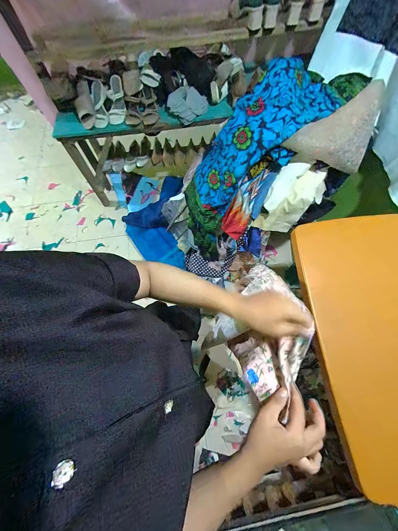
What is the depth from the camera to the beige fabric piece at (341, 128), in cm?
71.8
